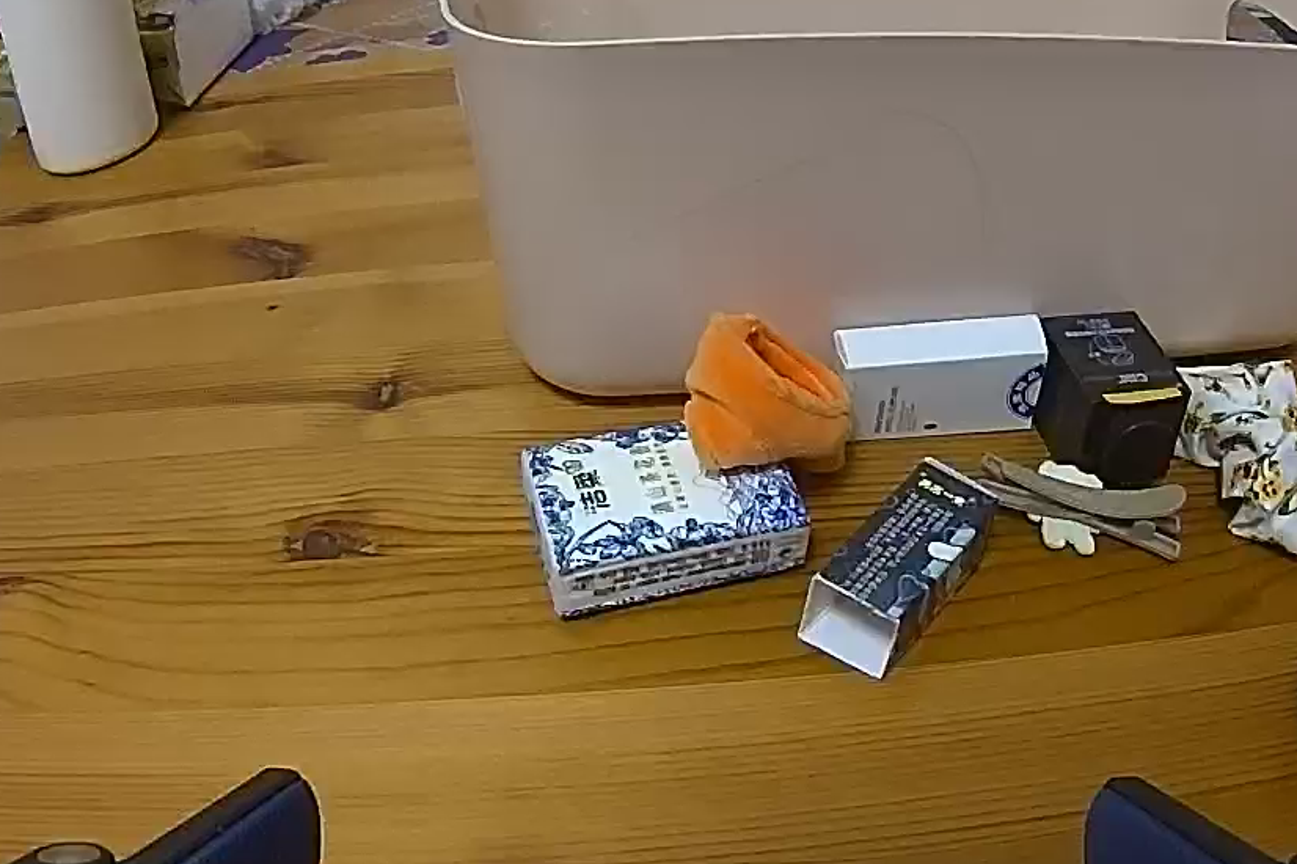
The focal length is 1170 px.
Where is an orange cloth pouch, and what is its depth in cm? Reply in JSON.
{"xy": [762, 390], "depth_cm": 27.8}
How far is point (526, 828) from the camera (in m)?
0.245
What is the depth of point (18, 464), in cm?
33.5
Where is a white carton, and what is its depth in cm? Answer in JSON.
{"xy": [935, 374], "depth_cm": 32.0}
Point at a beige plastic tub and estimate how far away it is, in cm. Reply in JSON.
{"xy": [927, 107], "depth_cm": 27.6}
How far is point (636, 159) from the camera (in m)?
0.282
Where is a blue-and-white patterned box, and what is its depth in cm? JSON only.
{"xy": [660, 516], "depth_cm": 28.3}
